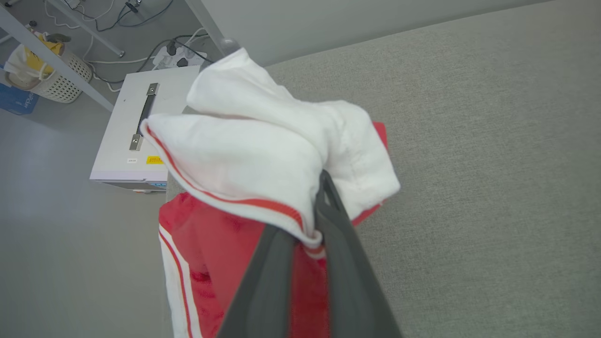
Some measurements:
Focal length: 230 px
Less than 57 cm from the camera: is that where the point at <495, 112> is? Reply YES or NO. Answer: YES
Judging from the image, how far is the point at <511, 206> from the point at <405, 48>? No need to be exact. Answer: About 0.22 m, straight-line.
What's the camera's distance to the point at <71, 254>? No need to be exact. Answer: The camera is 0.71 m from the point at <71, 254>.
